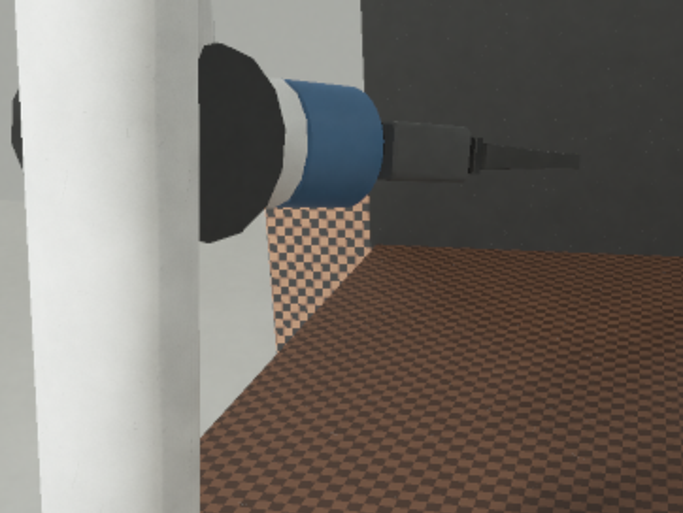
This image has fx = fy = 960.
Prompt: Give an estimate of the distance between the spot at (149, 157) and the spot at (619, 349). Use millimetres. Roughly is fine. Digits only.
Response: 967

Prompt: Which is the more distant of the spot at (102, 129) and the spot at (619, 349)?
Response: spot at (619, 349)

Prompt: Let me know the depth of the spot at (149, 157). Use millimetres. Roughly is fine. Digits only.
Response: 368

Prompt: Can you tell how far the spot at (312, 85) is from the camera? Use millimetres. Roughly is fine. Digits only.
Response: 512

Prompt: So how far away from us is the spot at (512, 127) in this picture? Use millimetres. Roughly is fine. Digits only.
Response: 1598

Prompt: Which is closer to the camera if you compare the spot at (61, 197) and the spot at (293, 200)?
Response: spot at (61, 197)

